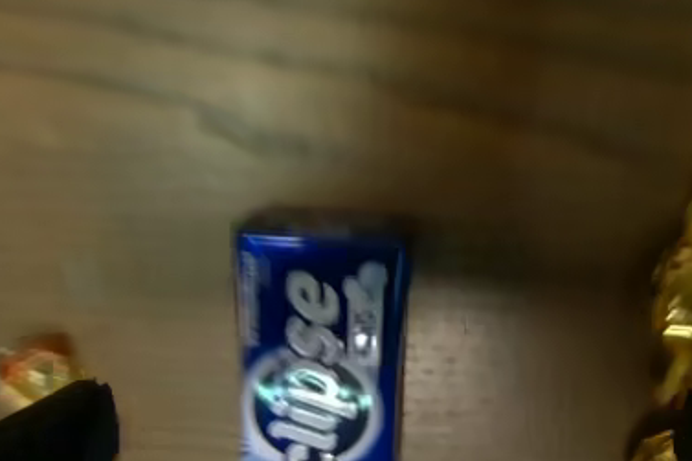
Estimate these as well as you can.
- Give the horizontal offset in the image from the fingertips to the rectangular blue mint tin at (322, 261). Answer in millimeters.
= left 17
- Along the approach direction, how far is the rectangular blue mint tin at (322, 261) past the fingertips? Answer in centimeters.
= 3.0
